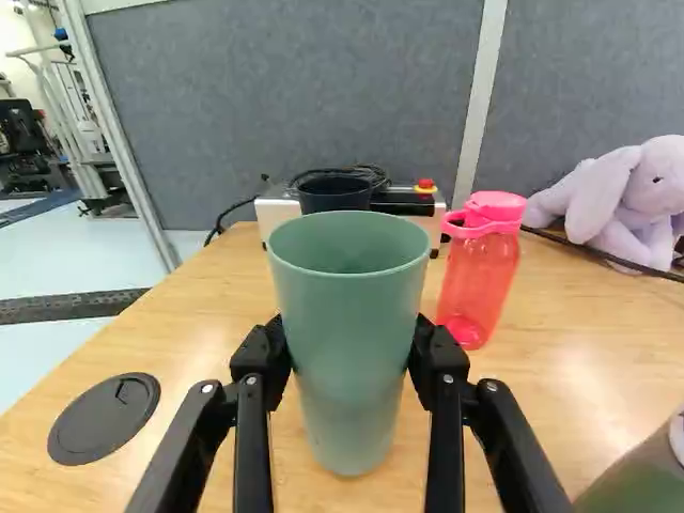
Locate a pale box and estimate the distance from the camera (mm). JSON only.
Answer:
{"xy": [280, 210], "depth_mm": 476}

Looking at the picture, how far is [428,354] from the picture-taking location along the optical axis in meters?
0.14

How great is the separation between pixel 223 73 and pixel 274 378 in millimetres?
673

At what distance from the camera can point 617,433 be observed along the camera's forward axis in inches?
8.35

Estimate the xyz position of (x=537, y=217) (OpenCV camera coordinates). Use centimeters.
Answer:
(41.5, -11.2, 56.7)

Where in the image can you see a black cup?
(333, 192)

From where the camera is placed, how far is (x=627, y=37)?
0.44 meters

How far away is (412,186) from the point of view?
51.7 cm

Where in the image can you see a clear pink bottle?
[481, 278]

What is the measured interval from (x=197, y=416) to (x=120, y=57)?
0.82 m

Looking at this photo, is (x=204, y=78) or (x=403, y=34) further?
(x=204, y=78)

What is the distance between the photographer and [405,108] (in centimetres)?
54.3

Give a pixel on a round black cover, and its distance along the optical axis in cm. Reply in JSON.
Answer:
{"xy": [105, 418], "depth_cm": 23.4}

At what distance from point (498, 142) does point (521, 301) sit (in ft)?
1.27

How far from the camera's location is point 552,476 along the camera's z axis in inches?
3.21

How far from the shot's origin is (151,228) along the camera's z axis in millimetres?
732

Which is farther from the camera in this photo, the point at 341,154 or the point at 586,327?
the point at 341,154

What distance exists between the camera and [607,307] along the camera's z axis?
1.147 feet

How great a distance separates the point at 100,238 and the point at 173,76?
8.346 feet

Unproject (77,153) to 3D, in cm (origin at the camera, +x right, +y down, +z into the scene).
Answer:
(-265.0, -109.9, 236.9)

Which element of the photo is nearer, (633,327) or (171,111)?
(633,327)
